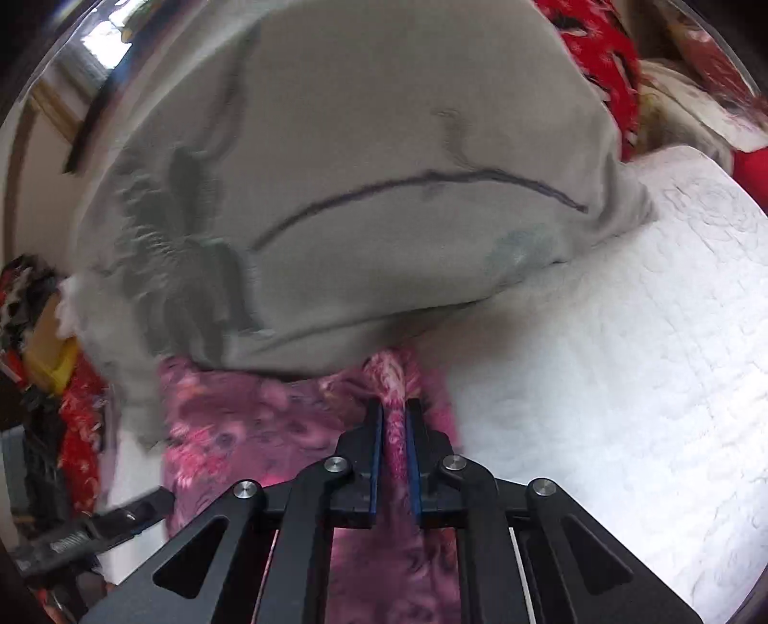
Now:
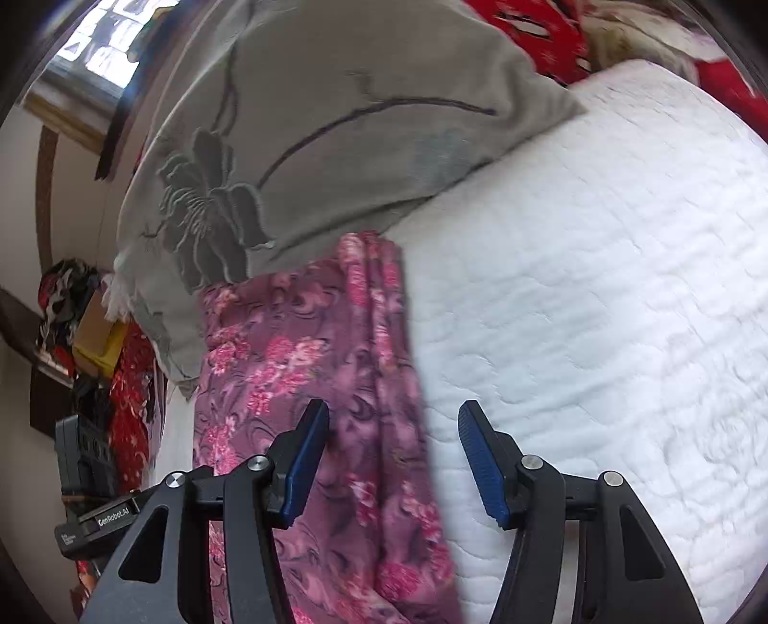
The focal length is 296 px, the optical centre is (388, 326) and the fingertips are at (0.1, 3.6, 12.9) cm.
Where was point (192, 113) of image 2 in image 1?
[172, 119]
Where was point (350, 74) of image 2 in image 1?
[438, 113]
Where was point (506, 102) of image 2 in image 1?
[599, 198]
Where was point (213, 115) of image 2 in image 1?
[201, 127]
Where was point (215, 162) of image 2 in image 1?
[195, 198]
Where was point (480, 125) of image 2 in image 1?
[568, 221]
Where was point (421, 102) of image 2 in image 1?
[519, 184]
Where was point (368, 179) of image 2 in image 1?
[423, 270]
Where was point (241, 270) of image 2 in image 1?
[218, 354]
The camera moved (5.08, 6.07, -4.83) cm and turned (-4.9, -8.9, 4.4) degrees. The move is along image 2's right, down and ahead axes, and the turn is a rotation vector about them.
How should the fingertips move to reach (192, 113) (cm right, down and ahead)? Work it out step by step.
Same point in image 1: (172, 119)
Lens distortion: too large to triangulate
Estimated depth ~ 15.2 cm
Right of the camera ~ -16.0 cm
Down from the camera ~ -17.4 cm
Offset = (right, down, depth) - fingertips = (-16.0, -17.4, 15.2) - (0.1, 3.6, 12.9) = (-16.1, -21.0, 2.3) cm
Between the fingers? no
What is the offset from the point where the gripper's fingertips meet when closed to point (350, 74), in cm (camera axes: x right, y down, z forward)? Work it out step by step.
Same point in image 1: (438, 113)
Lens distortion: too large to triangulate
Estimated depth ~ 13.4 cm
Right of the camera ~ -2.4 cm
Down from the camera ~ -15.9 cm
Offset = (right, down, depth) - fingertips = (-2.4, -15.9, 13.4) - (0.1, 3.6, 12.9) = (-2.5, -19.5, 0.5) cm
Between the fingers? no
